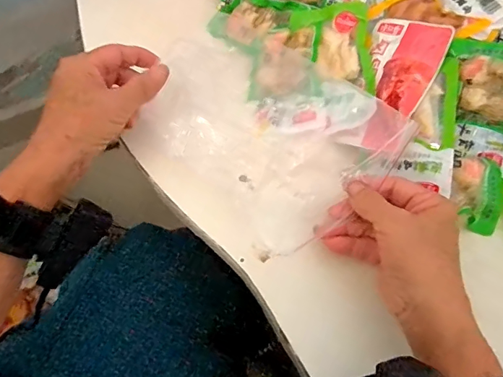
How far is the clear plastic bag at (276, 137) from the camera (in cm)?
40.8
